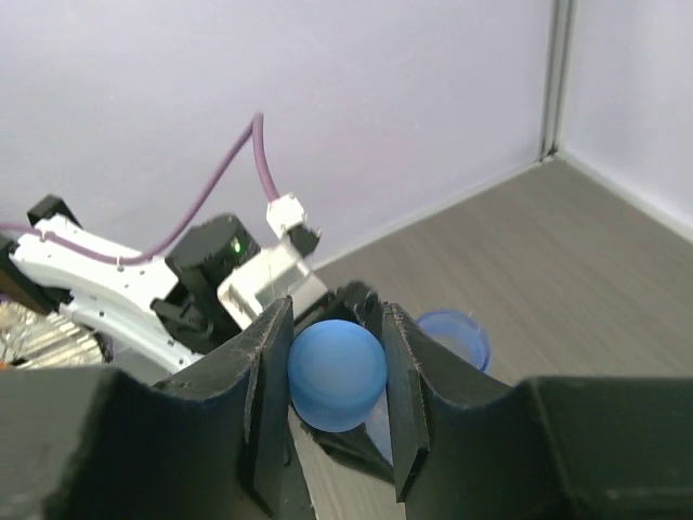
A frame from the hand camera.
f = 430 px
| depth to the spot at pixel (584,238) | 73cm |
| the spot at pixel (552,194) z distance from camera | 82cm |
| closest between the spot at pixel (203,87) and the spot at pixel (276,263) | the spot at pixel (276,263) |
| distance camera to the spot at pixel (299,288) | 24cm |
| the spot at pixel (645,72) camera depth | 67cm |
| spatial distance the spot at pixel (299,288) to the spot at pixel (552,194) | 74cm |
